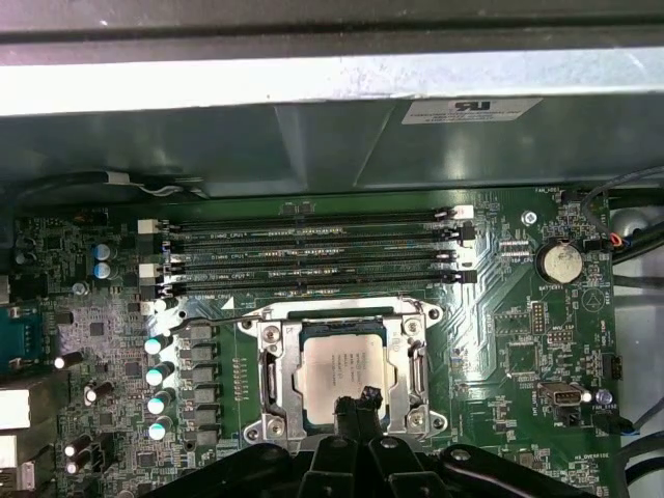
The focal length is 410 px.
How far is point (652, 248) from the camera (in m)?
0.22
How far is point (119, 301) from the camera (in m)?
0.21
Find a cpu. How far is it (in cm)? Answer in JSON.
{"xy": [348, 363], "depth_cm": 20.2}
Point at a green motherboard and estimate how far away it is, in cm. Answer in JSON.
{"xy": [498, 311], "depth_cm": 21.3}
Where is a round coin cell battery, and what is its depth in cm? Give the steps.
Position in the image: (560, 259)
Edges: (534, 260), (582, 260)
Apparent size = 582 − 534 = 48 px
True size ≈ 2.3 cm
Depth = focal length × true size ÷ apparent size = 410 × 2.3 ÷ 48 = 19.6 cm
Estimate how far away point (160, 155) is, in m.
0.14
